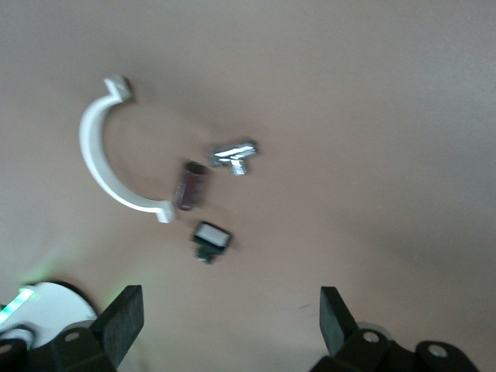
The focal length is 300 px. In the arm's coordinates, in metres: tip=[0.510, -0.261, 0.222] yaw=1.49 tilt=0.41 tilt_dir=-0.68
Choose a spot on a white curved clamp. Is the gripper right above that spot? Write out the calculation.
White curved clamp: pixel (94, 116)
Where the gripper would land: (285, 164)
Offset right in the picture ≈ -0.246 m
Offset up in the picture ≈ 0.055 m
Picture right, in the arm's axes = (cos(yaw), sin(yaw)) = (cos(1.49), sin(1.49)) = (0.081, 0.997)
Picture up, in the arm's axes = (-sin(yaw), cos(yaw)) = (-0.997, 0.081)
Move = offset right × picture right + offset up × picture up = -0.246 × (0.081, 0.997) + 0.055 × (-0.997, 0.081) = (-0.075, -0.241) m
New position = tip + move = (0.510, -0.261) + (-0.075, -0.241) = (0.435, -0.502) m
Distance to move = √((-0.075)² + (-0.241)²) = 0.252 m
Lined up (within 0.02 m)? 0.252 ≥ 0.02, so no
